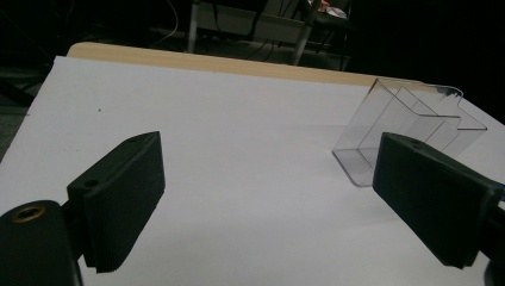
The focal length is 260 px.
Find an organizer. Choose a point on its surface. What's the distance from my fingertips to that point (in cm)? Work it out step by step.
Where the fingertips would meet: at (275, 147), depth ≈ 11.2 cm
Organizer: at (409, 109), depth ≈ 22.2 cm
Forward = object depth - fingertip depth = 22.2 - 11.2 = 11.0 cm
Right of the fingertips ≈ 12.5 cm
Down from the fingertips ≈ -3.2 cm
Total distance = √(forward² + right² + down²) = √(11.0² + 12.5² + (-3.2)²) = 17.0 cm
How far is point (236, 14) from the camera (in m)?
1.340
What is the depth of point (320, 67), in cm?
221.1
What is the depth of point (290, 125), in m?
0.342
